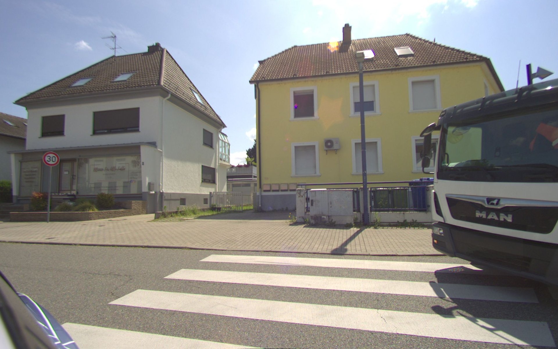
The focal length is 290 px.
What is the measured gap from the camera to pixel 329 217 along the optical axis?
9435 mm

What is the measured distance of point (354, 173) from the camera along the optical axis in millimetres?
15052

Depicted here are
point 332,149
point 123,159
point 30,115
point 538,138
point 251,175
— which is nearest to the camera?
point 538,138

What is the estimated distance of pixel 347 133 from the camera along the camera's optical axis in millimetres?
15384

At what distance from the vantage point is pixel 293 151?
51.9ft

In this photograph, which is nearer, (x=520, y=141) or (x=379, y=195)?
(x=520, y=141)

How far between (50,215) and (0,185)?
45.0ft

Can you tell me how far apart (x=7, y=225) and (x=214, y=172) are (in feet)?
49.4

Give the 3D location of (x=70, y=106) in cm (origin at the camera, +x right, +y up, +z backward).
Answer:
(-1342, 427, -1904)

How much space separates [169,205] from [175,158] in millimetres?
3088

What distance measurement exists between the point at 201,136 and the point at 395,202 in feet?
56.0

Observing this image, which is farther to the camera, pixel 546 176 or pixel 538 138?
pixel 538 138

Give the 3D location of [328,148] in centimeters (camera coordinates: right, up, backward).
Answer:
(277, 126, -1499)

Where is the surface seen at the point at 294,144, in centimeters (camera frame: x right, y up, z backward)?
(110, 153, -1584)

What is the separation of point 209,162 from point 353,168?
43.7 ft

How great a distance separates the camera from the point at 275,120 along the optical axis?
16.2 m

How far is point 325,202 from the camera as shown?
950 cm

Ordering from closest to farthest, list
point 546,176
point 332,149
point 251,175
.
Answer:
point 546,176, point 332,149, point 251,175

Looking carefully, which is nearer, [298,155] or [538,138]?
[538,138]

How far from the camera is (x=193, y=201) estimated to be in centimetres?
2143

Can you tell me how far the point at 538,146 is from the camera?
15.0 feet

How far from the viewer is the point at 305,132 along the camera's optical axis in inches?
621

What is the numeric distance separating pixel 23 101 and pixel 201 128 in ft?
38.9
